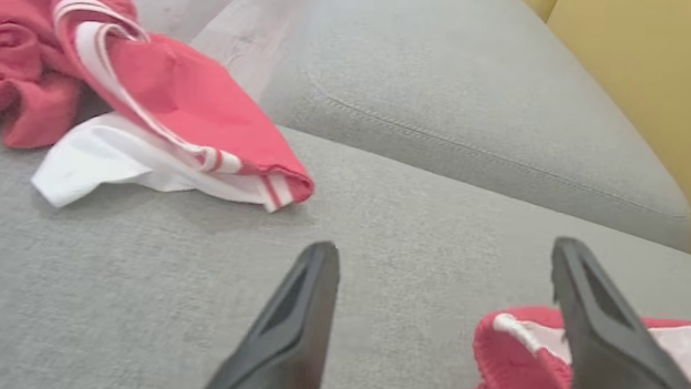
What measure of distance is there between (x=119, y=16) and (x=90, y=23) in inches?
1.19

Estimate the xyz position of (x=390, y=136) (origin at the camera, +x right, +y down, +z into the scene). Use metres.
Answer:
(0.048, -0.061, 0.575)

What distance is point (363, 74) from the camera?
2.016 ft

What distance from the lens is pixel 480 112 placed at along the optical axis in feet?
2.036

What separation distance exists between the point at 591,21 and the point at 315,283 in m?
1.346

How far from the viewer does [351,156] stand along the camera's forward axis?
0.414m

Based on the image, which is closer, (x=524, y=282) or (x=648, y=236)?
(x=524, y=282)

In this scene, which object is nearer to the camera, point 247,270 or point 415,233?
point 247,270

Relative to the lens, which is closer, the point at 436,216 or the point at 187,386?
the point at 187,386

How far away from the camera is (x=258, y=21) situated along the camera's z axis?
1691 millimetres

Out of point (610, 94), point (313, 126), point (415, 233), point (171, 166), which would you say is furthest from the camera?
point (610, 94)

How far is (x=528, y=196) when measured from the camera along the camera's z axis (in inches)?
23.52

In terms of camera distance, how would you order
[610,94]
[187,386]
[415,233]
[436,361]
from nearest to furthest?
[187,386] < [436,361] < [415,233] < [610,94]

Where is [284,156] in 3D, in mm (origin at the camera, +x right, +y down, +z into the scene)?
(-33, -21, 310)

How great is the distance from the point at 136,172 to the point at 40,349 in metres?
0.101

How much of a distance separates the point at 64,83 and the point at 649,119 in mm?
874

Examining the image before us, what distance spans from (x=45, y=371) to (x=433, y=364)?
0.490 feet

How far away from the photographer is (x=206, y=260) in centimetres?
26.4

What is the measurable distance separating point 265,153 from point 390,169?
13.0 centimetres

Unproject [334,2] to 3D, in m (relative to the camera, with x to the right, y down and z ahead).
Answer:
(-0.013, -0.290, 0.840)

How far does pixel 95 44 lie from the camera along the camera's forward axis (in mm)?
310

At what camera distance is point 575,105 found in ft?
2.421

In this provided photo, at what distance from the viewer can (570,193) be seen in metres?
0.598
